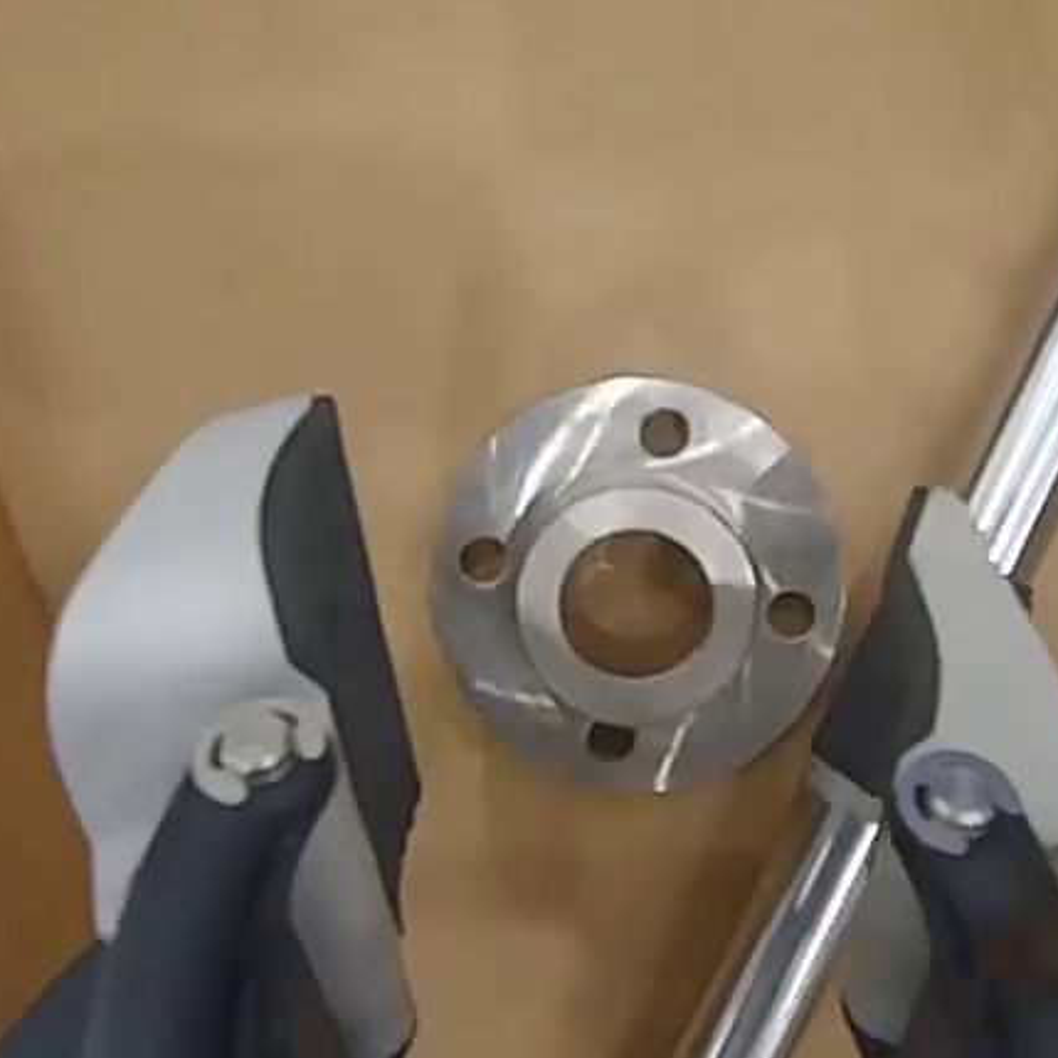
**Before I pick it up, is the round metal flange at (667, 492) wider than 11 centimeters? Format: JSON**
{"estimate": false}

